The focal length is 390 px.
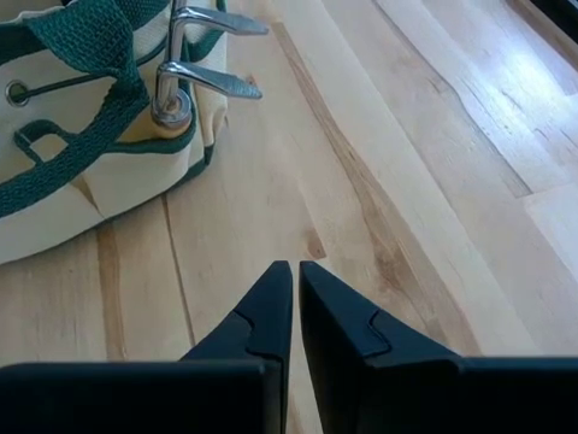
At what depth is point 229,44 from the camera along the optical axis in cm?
32.8

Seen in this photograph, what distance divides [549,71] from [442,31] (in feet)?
0.30

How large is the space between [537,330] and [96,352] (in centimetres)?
23.7

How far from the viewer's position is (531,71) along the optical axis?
1.061ft

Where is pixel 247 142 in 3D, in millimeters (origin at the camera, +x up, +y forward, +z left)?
(52, 276, 30)

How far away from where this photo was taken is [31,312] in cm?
20.8

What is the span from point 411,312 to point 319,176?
10.2cm

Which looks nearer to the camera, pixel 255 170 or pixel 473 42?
pixel 255 170

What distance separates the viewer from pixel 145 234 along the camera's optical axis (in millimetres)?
236

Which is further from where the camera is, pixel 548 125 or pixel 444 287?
pixel 548 125

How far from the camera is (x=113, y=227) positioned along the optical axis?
23.7 centimetres

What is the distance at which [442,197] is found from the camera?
0.854 ft

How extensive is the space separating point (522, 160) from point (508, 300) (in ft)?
0.35

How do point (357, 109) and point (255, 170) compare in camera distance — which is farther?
point (357, 109)

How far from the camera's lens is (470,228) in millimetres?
250

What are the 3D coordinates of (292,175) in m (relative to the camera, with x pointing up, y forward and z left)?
(0.028, 0.264, -0.002)

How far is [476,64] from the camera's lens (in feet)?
1.07

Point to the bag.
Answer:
(140, 179)
